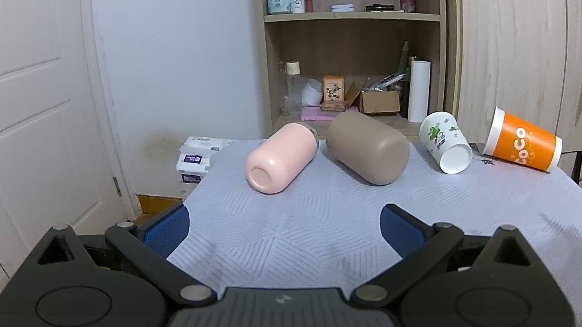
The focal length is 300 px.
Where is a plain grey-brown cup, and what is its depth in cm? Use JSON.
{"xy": [363, 143], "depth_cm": 36.6}
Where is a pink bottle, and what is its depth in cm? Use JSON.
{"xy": [283, 155], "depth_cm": 36.8}
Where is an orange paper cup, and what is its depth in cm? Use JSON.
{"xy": [514, 139], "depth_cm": 35.6}
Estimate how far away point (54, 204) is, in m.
0.919
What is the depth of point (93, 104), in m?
1.170
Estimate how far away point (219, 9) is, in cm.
107.6
